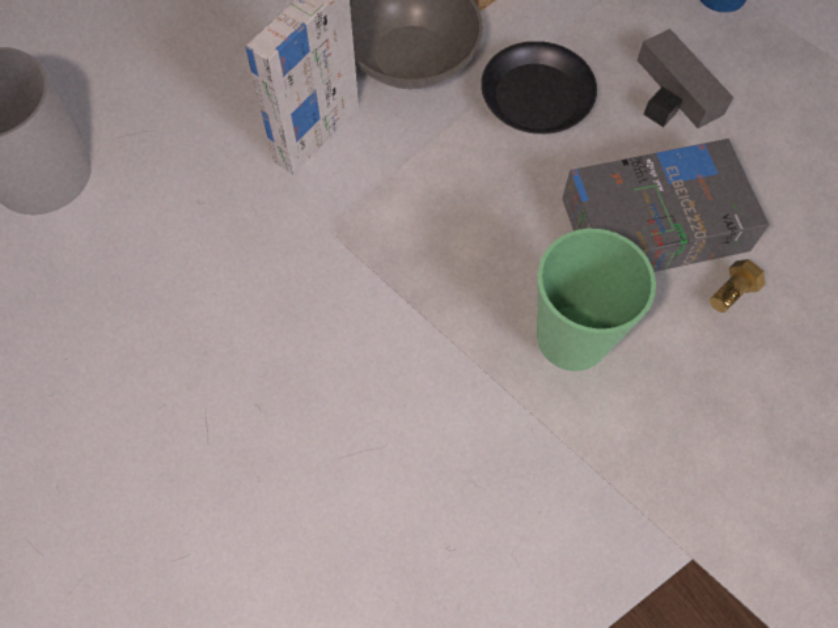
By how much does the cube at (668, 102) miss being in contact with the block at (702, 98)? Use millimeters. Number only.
6
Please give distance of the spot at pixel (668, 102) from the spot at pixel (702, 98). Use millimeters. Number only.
28
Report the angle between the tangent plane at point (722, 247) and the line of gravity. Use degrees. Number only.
0
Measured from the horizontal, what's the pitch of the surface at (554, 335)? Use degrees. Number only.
83
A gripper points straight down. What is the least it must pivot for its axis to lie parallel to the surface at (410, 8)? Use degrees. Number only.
44
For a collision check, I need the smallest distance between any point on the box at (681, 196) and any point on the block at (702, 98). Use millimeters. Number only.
41
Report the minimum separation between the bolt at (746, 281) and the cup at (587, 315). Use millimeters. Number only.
79
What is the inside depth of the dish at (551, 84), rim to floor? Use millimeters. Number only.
13
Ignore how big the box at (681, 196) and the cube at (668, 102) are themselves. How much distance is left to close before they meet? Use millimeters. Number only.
48
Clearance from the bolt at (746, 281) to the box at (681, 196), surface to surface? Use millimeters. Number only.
10
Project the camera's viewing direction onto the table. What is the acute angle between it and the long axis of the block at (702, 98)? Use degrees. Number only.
31
